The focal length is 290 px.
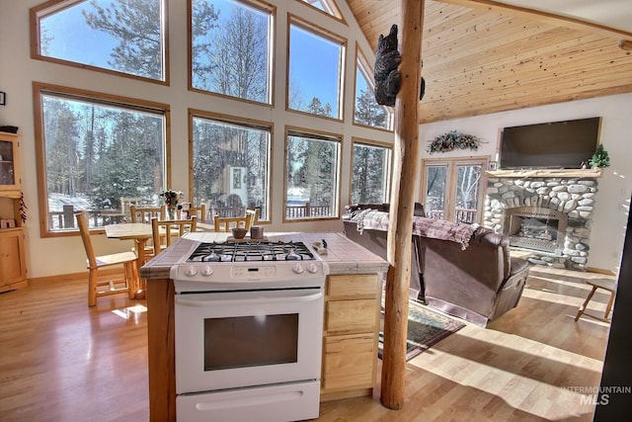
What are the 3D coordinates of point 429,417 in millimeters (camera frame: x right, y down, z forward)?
(679, 1239, 1712)

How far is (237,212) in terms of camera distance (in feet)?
16.2

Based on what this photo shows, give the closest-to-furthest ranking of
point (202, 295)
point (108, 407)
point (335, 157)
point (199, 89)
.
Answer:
point (202, 295) → point (108, 407) → point (199, 89) → point (335, 157)

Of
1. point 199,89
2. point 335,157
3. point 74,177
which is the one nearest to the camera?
point 74,177

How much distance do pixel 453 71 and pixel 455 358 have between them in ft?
17.1

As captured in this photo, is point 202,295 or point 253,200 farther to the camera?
point 253,200

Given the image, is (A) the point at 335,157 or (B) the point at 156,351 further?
(A) the point at 335,157

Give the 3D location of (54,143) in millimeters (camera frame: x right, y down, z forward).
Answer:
(-3204, -824, 3498)

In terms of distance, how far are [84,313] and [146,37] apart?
3.59 m

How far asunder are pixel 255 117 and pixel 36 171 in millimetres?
2955

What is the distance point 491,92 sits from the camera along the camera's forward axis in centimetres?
553

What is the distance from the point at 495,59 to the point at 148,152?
228 inches

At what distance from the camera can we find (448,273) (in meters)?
2.98

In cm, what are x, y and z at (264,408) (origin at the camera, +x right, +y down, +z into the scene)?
(-28, 106, 152)

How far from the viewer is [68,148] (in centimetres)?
358

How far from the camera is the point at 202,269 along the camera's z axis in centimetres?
136

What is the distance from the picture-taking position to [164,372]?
145cm

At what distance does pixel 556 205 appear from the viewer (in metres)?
5.13

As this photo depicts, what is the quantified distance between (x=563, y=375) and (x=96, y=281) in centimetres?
423

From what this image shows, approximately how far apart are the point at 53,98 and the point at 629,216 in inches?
200

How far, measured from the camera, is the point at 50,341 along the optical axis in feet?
7.50

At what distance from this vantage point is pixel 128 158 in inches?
155

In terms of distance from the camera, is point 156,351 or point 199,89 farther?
point 199,89
